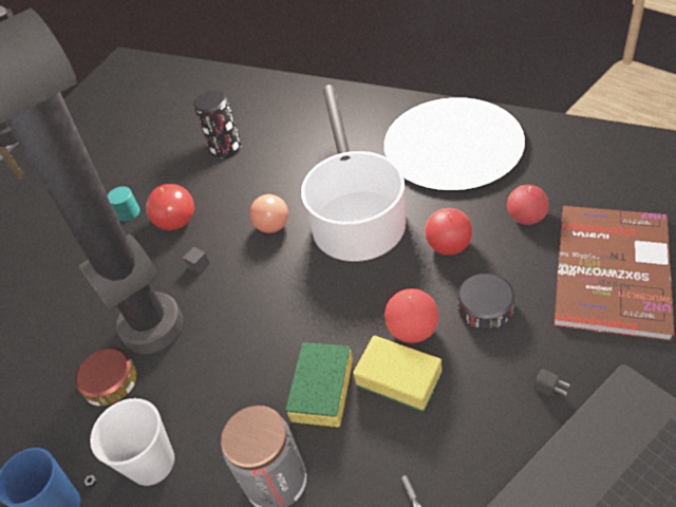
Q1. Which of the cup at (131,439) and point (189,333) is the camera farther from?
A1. point (189,333)

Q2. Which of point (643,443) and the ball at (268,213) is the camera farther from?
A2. the ball at (268,213)

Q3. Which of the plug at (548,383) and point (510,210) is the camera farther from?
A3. point (510,210)

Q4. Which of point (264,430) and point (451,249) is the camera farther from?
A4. point (451,249)

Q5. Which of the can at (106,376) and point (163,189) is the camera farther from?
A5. point (163,189)

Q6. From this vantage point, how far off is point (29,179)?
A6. approximately 1411 millimeters

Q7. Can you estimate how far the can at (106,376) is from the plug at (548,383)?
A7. approximately 641 millimeters

